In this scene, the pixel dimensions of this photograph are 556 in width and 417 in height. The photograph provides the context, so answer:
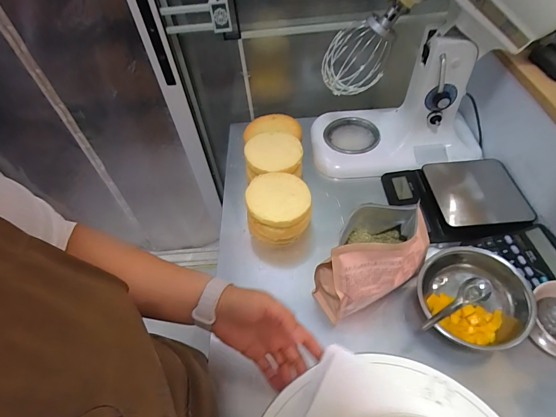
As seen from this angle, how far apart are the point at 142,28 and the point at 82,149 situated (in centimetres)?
60.2

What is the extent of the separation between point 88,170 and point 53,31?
0.49m

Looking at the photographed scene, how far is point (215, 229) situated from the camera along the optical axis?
4.773 feet

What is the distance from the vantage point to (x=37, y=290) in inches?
7.94

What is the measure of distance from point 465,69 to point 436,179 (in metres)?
0.21

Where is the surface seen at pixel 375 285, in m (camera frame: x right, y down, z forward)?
(0.146, 0.115, 0.492)

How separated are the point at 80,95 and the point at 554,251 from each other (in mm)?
1317

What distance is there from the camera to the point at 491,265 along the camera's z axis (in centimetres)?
56.2

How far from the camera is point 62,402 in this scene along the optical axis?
18.3 cm

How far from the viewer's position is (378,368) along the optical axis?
1.229 ft

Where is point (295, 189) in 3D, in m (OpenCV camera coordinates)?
(0.034, -0.037, 0.641)

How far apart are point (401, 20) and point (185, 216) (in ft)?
3.49

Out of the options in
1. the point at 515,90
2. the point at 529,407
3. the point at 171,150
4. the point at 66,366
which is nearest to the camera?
the point at 66,366

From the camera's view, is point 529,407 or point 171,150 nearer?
point 529,407

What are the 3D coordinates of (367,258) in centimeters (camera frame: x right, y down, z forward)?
(12.8, 7.2, 47.2)

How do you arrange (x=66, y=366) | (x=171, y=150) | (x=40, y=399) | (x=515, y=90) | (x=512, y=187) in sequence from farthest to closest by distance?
(x=171, y=150) > (x=512, y=187) > (x=515, y=90) > (x=66, y=366) > (x=40, y=399)

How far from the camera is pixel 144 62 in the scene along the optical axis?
3.363 ft

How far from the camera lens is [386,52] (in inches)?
24.47

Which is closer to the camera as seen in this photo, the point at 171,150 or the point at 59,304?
the point at 59,304

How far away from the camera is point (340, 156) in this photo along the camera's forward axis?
0.78 m

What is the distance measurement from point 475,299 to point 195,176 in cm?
102.1

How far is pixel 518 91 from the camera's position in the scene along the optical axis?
644 millimetres

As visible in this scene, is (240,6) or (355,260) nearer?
(355,260)
